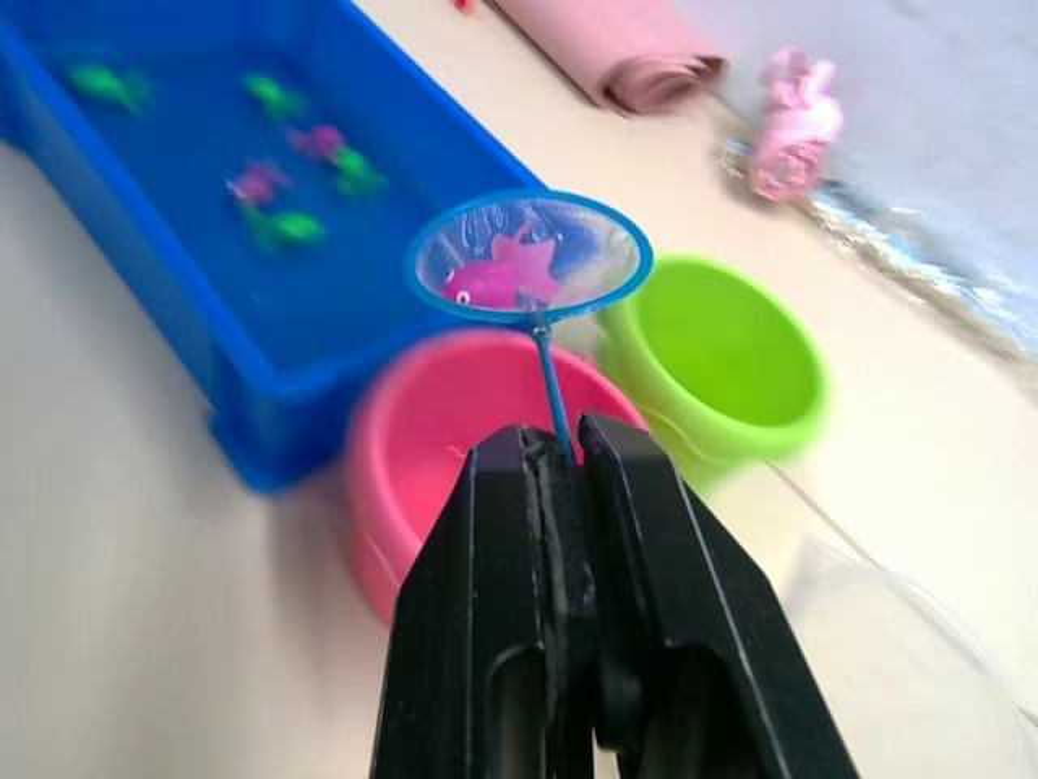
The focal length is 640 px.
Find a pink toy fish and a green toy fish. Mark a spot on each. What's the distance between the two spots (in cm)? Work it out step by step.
Pink toy fish: pixel (253, 187), depth: about 33.7 cm
Green toy fish: pixel (359, 179), depth: about 37.2 cm
Difference in the image plane: about 5.0 cm
Depth difference = 37.2 - 33.7 = 3.5 cm
Distance = sqrt(difference in the image plane^2 + depth difference^2) = sqrt(5.0^2 + 3.5^2) = 6.1 cm
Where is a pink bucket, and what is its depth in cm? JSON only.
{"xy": [459, 374], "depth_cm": 24.7}
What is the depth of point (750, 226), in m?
0.553
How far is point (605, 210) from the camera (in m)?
0.209
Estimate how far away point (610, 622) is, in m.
0.062
